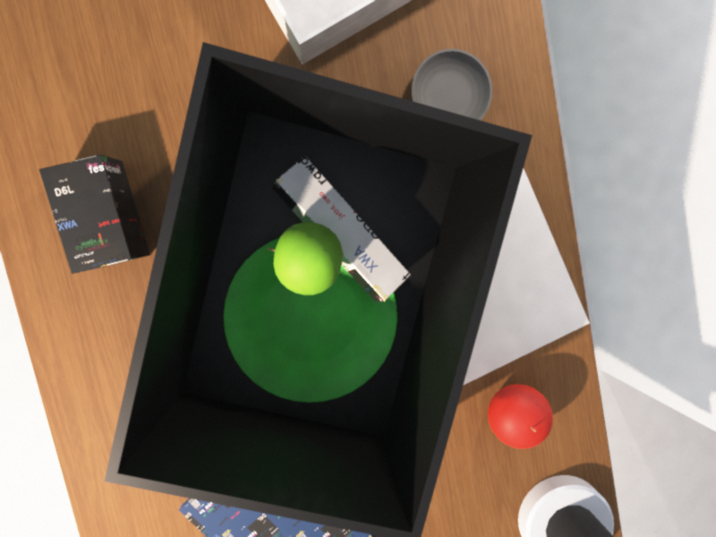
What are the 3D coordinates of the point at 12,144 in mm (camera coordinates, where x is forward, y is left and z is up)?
(632, 434, 156)

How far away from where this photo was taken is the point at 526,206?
0.686 metres

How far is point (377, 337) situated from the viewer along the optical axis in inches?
26.36

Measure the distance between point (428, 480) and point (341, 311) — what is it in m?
0.258

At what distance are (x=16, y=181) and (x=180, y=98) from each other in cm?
23.1

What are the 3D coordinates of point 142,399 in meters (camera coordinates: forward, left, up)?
(0.482, 0.206, -0.126)

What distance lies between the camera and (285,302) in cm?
66.8

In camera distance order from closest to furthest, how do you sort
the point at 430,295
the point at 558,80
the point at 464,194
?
the point at 464,194
the point at 430,295
the point at 558,80

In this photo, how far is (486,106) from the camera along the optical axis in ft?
2.129

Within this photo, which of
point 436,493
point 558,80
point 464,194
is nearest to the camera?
point 464,194

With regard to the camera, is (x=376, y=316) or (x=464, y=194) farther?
(x=376, y=316)

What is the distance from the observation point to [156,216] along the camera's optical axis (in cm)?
65.3

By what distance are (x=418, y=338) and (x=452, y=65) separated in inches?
14.03

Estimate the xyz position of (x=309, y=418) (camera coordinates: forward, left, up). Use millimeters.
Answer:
(689, 67, -205)

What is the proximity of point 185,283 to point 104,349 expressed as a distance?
21.6 cm

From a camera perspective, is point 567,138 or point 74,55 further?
point 567,138

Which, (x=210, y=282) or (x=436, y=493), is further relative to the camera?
(x=436, y=493)

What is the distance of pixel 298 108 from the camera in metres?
0.552

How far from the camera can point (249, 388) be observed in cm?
68.0

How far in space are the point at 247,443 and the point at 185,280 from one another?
0.201m

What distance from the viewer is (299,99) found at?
0.508 m

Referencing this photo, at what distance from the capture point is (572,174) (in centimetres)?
136.0

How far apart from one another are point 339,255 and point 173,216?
18.6 cm
